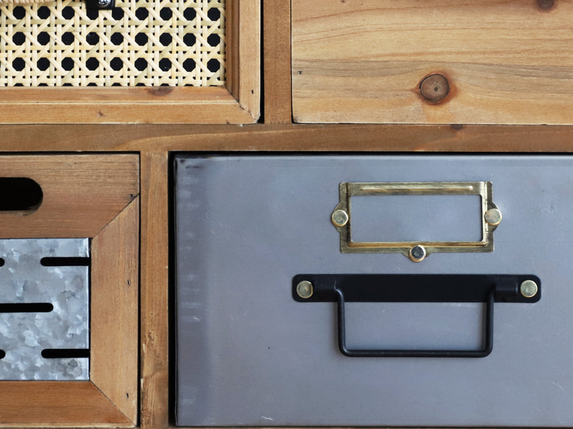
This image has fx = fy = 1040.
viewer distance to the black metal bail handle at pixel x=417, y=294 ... 0.543 metres
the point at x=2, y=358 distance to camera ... 0.550 metres
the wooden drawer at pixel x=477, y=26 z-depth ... 0.546 metres
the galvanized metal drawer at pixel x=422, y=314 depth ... 0.543 metres
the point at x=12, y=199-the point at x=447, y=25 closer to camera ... the point at x=447, y=25
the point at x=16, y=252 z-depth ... 0.548 metres
